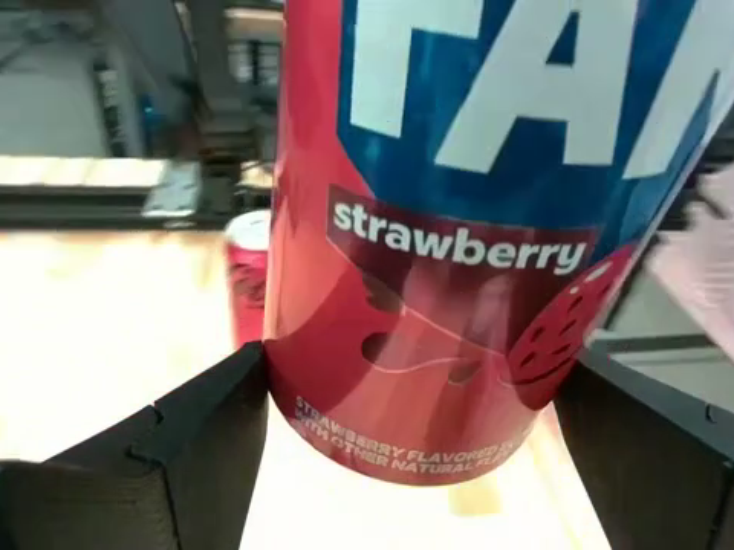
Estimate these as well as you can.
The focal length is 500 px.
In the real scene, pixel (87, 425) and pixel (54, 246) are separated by 28 centimeters, point to point.
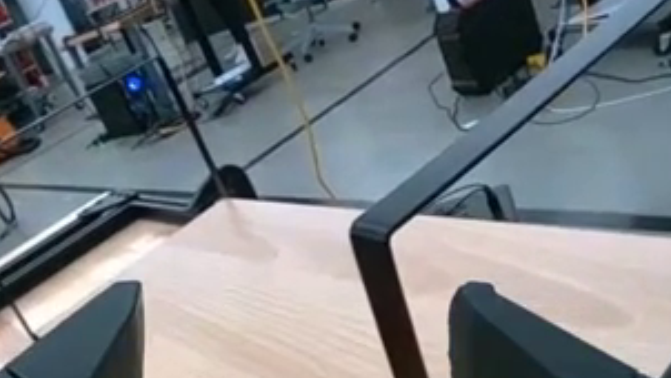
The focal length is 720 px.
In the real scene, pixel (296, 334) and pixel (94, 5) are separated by 445 centimeters, point to point.
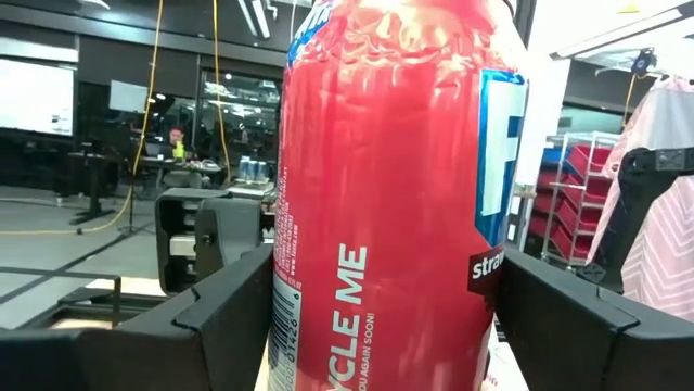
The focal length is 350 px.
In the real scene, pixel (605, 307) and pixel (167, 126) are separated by 403 centimeters, point to point.
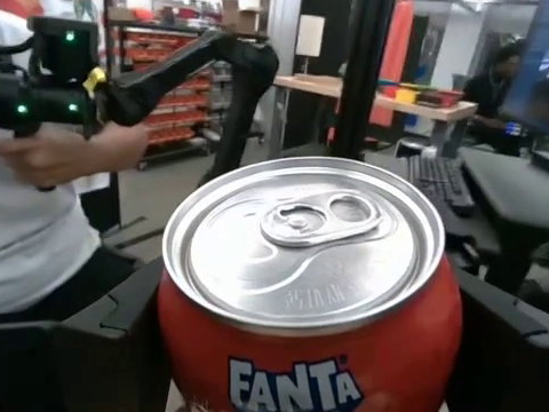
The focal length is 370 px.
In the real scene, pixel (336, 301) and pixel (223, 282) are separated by 2 centimeters, point to point.
